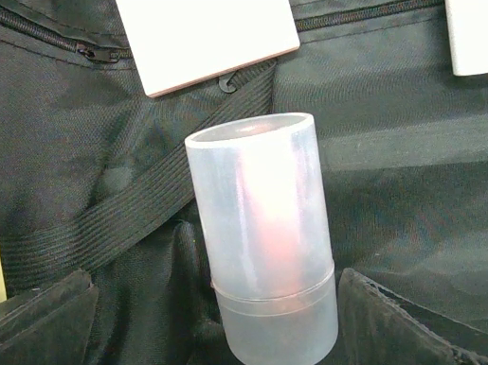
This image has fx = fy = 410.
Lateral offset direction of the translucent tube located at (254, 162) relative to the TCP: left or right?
Right.
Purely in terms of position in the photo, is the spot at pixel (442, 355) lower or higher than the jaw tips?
Lower.
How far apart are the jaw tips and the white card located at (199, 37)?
11.2 cm.
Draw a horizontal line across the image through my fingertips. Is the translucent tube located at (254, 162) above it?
Yes.
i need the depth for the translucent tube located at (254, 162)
13.8 cm.
